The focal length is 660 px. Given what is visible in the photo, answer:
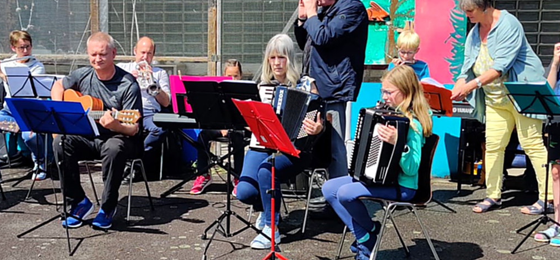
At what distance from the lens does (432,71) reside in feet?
23.2

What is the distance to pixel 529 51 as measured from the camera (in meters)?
5.57

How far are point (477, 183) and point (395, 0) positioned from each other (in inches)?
83.7

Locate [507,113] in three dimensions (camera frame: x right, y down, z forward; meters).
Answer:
(1.95, -0.15, 5.71)

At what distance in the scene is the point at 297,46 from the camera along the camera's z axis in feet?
26.3

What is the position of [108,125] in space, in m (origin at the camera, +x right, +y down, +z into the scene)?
(-1.33, -0.04, 5.09)

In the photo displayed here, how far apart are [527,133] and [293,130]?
2.31m

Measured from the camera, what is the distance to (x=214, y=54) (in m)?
8.07

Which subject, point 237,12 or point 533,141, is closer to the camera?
point 533,141

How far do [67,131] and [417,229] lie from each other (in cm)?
282

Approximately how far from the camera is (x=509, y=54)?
17.8ft

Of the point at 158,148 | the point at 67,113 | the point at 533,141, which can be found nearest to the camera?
the point at 67,113

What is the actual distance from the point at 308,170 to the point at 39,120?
2.19 metres

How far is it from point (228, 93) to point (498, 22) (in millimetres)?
2462

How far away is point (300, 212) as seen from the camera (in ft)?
18.9

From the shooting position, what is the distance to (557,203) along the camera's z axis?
506 cm

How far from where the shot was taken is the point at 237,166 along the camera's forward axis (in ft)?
21.9

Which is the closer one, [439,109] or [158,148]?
[439,109]

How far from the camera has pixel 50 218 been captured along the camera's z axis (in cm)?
543

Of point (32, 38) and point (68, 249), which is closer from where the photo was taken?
point (68, 249)

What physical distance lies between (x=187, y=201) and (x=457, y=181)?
9.34 feet

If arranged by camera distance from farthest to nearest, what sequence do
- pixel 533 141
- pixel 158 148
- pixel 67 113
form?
pixel 158 148
pixel 533 141
pixel 67 113

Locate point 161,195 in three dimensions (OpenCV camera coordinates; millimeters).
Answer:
(-1157, 642, 6399)
